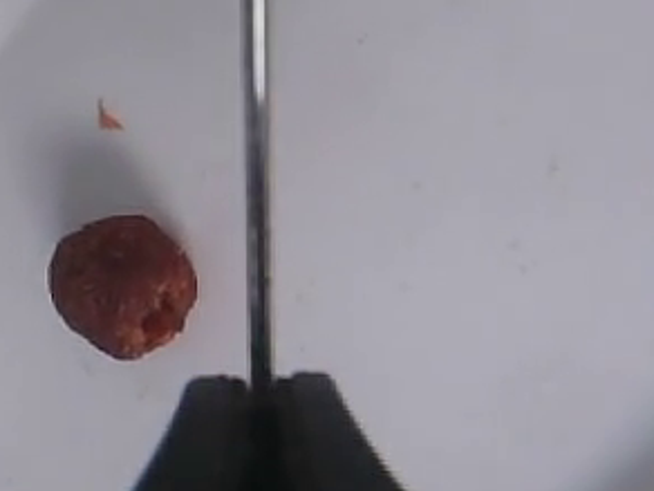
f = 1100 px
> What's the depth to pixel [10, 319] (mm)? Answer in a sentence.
The depth of pixel [10, 319] is 239 mm.
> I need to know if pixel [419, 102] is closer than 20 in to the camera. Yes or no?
Yes.
